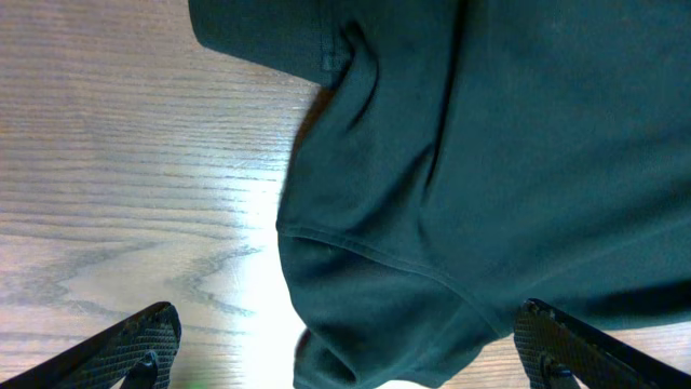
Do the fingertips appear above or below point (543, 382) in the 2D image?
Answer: above
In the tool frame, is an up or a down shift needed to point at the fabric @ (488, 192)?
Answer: down
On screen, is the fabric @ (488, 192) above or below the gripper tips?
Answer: above
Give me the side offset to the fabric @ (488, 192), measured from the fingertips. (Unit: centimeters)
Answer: right 9.2
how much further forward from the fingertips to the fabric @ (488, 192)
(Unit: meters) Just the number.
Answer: 0.135
